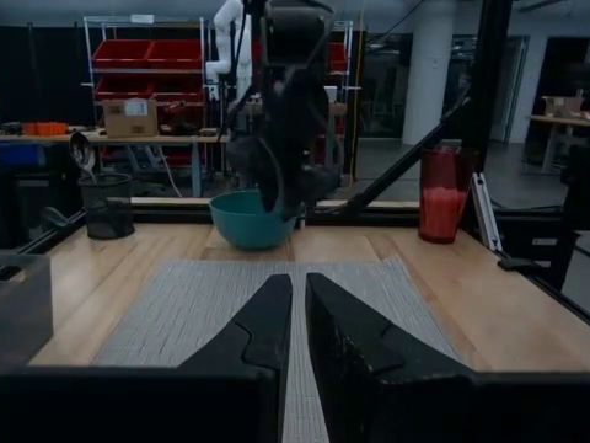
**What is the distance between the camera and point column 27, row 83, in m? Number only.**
4.105

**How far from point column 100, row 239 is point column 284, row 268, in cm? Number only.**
33.7

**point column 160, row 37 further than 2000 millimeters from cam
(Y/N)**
Y

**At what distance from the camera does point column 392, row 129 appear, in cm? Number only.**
538.7

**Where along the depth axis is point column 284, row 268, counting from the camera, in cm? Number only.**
58.4

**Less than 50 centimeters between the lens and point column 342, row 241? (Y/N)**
N

